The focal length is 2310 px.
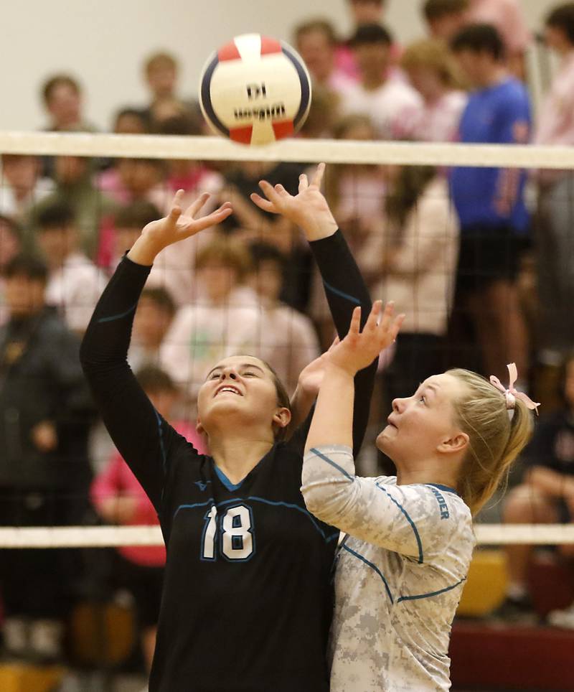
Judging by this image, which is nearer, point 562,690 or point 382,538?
point 382,538

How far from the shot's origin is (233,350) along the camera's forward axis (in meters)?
11.4

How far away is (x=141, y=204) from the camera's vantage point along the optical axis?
11.6 m

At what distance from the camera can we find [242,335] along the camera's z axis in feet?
37.4

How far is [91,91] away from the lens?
19656 mm

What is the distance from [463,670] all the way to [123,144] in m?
3.08

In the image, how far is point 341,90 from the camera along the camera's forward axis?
46.2ft

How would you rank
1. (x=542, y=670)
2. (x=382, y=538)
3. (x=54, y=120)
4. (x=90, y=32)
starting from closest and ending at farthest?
(x=382, y=538) → (x=542, y=670) → (x=54, y=120) → (x=90, y=32)

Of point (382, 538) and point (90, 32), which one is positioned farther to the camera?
point (90, 32)

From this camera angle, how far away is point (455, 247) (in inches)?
469

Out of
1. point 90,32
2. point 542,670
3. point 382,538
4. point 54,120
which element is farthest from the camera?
point 90,32

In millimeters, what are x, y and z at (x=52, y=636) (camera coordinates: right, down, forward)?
(-1202, 1485, 11812)

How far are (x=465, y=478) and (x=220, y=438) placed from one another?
0.64m

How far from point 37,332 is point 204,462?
5756mm

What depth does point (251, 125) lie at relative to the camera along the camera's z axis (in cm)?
665

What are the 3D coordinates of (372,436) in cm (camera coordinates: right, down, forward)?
(43, 46, 1162)

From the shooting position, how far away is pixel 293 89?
22.0 feet

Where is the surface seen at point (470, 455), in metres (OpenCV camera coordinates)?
(0.46, 0.27, 5.74)

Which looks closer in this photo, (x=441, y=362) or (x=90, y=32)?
(x=441, y=362)

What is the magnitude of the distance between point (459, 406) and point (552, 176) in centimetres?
727

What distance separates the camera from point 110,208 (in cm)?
1323

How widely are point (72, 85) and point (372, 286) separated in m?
4.40

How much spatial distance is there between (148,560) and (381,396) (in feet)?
4.67
